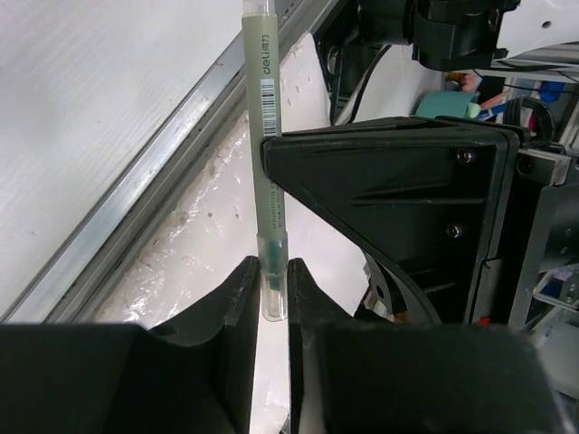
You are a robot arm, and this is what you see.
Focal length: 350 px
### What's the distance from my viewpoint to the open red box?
No open red box in view, so I can't say.

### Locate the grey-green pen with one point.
261,108

